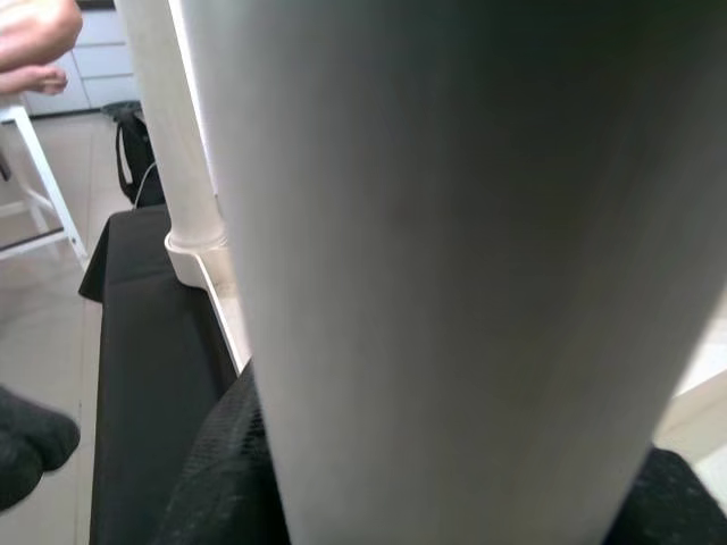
In this image, the depth of pixel x=357, y=45 is roughly 4 centimeters.
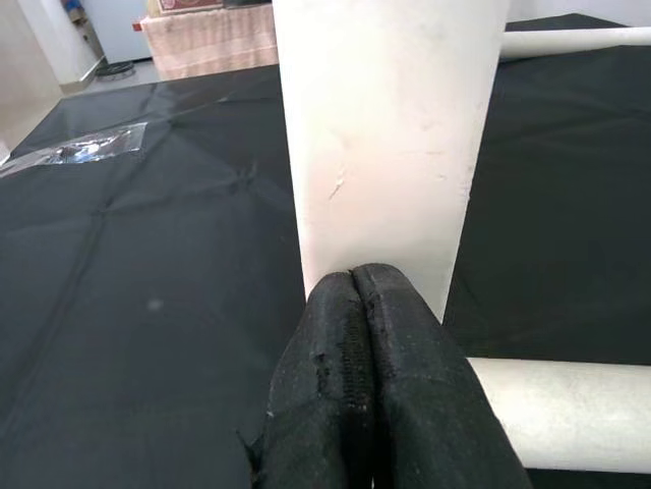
In this image, the depth of pixel x=30, y=470 is roughly 17 centimeters.
